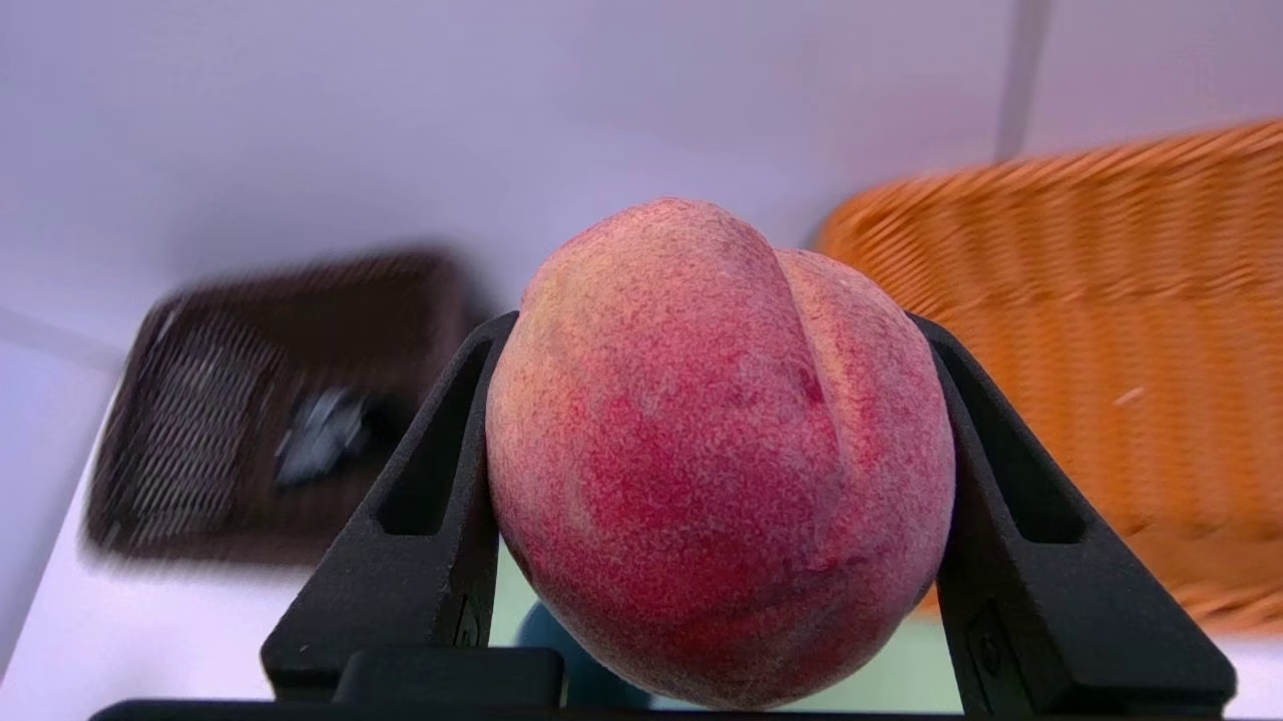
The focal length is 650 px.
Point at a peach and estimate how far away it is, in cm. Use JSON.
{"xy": [719, 439], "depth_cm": 6.9}
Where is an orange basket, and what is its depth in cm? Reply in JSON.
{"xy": [1089, 261], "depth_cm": 32.6}
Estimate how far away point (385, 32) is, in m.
0.26
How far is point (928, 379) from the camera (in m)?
0.09
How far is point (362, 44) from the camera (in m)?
0.27
